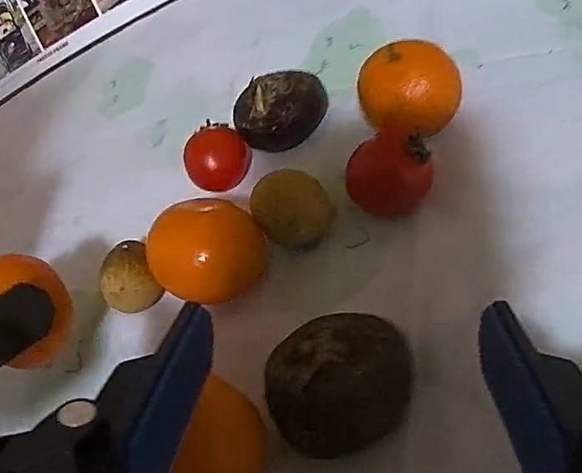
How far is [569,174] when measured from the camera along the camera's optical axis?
0.497 ft

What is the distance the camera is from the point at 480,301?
0.467 feet

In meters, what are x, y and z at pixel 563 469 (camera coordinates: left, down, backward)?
(-0.040, 0.037, -0.065)

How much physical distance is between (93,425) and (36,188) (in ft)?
0.826

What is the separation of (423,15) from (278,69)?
8.0 cm

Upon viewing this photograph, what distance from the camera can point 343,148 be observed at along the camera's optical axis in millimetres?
203

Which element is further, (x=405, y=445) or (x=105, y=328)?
(x=105, y=328)

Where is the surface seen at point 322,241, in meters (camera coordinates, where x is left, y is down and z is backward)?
(-0.011, 0.002, -0.180)

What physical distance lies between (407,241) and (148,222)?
11.7cm

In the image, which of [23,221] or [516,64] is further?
[23,221]

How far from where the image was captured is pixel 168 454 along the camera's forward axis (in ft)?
0.297

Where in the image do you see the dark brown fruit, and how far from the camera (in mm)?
(340,385), 120 mm

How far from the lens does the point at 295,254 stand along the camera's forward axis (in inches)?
7.13

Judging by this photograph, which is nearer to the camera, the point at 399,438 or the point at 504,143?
the point at 399,438

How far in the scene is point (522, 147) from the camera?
166 mm

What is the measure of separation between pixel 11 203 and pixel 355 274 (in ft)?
0.780

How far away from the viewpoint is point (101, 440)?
0.078m

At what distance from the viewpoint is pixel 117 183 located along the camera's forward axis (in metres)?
0.253
